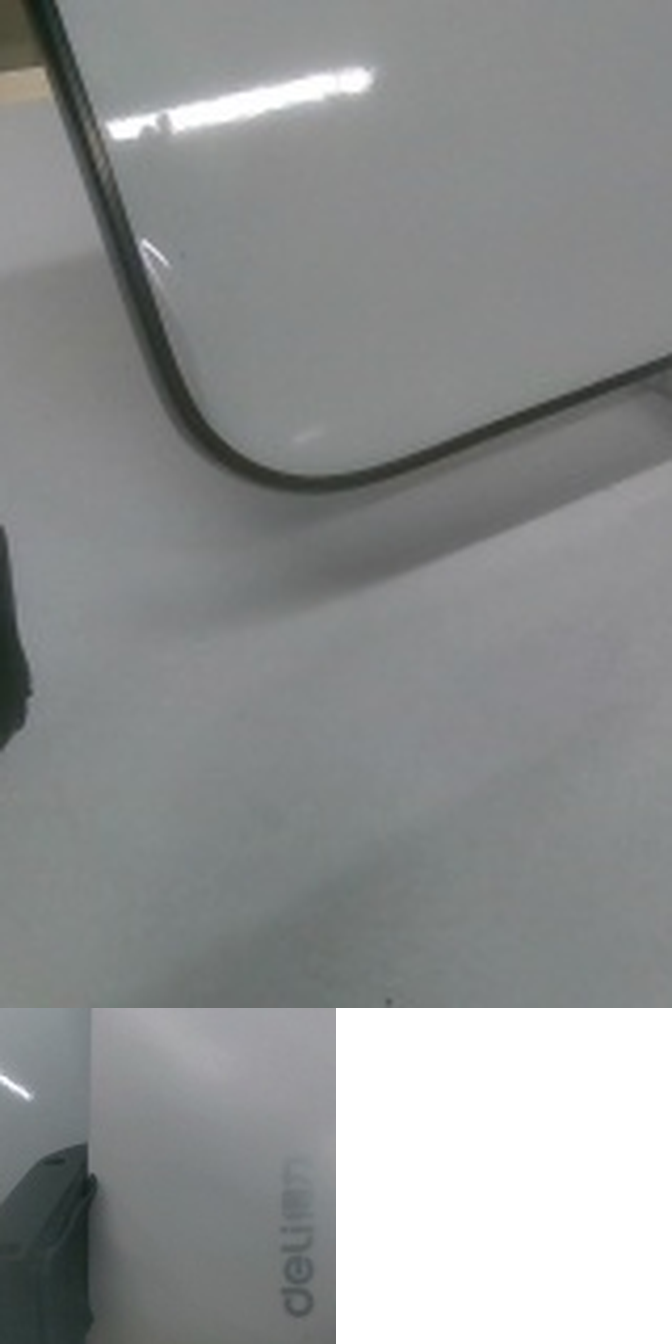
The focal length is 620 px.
Input: Estimate, in the real 3D scene, the distance from point [206, 1299] to the eraser at [291, 1160].
A: 23 millimetres B: 57 millimetres C: 89 millimetres D: 36 millimetres
Output: A
Input: Which of the two, point [1, 1109] or the eraser at [291, 1160], is further from the camera?
A: point [1, 1109] B: the eraser at [291, 1160]
Output: A
Input: distance camera point [35, 1029]
A: 247 millimetres B: 127 millimetres
Output: B
Input: For this image, determine the depth of point [138, 1149].
A: 90 millimetres B: 43 millimetres
Output: A
Input: Distance, point [35, 1029] to point [138, 1149]?
A: 51 millimetres B: 6 millimetres C: 25 millimetres D: 12 millimetres
Output: A
